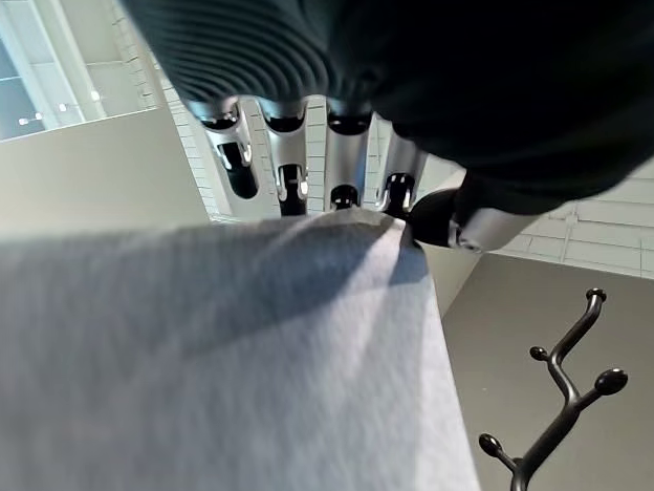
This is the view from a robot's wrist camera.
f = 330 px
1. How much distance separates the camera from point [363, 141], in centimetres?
13.2 centimetres
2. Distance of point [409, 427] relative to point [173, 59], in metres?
0.111 metres
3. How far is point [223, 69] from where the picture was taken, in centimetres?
8.3 centimetres
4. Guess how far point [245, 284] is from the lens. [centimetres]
8.6 centimetres
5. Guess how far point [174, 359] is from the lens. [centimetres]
7.2 centimetres
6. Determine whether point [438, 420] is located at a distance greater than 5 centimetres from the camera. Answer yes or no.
Yes
